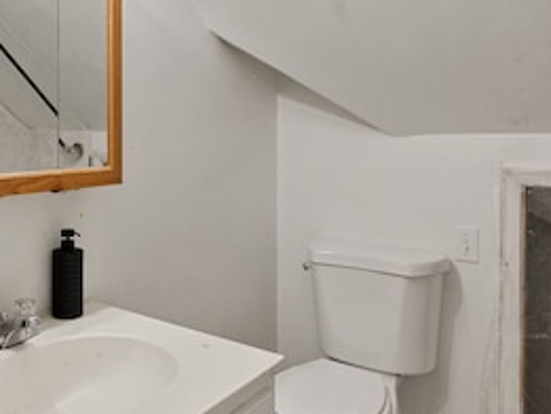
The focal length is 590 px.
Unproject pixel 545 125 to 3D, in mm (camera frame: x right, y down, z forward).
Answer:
(756, -249, 1872)

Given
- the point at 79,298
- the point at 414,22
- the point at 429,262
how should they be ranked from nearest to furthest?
1. the point at 79,298
2. the point at 414,22
3. the point at 429,262

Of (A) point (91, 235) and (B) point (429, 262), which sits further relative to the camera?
(B) point (429, 262)

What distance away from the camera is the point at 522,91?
1.78 m

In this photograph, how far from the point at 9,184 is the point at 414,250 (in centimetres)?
136

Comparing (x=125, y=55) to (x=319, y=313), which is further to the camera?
(x=319, y=313)

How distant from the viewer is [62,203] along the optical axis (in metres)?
1.34

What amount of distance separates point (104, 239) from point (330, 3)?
89 centimetres

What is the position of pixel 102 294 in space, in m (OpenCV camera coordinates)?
(-0.45, 0.22, 1.48)

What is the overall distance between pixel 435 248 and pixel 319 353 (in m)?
0.56

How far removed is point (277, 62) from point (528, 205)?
880 millimetres

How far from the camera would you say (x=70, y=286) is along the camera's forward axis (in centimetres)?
130

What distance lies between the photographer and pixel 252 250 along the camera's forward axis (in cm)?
212

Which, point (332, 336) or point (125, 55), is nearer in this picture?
point (125, 55)

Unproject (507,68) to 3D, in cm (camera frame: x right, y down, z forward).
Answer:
(61, -39, 172)

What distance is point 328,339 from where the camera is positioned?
2045mm

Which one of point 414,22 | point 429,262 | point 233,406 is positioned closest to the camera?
point 233,406

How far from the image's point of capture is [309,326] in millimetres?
2253

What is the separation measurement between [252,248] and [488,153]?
0.81m

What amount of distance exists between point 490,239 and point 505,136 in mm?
319

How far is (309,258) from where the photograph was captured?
7.14 feet

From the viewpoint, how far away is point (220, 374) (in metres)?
1.09

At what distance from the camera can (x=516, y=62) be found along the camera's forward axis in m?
1.69
